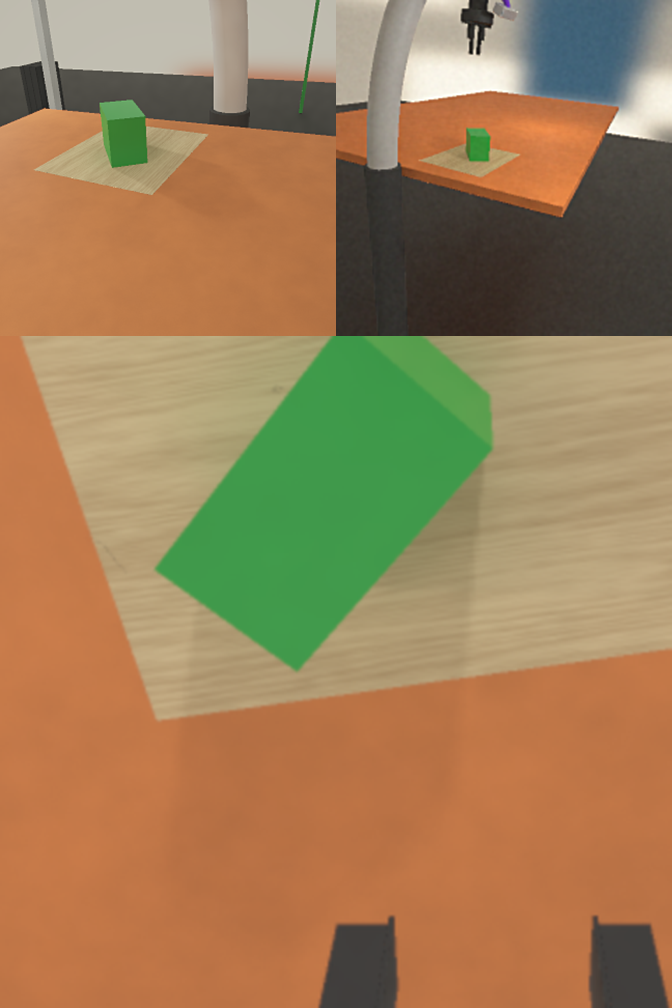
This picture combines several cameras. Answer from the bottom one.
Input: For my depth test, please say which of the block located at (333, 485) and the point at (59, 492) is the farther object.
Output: point at (59, 492)
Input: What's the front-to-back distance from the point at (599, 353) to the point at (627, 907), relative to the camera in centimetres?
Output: 11.8
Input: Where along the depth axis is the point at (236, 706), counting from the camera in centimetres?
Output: 45.9
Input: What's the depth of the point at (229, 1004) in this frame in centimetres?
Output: 54.6
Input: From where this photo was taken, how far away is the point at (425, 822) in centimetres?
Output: 47.7
